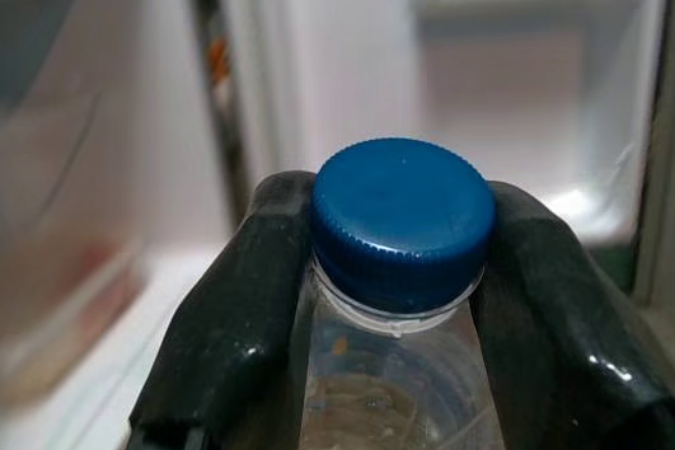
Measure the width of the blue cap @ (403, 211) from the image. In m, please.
Roughly 0.026m.
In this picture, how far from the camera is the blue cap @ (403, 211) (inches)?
I'd estimate 3.0in.
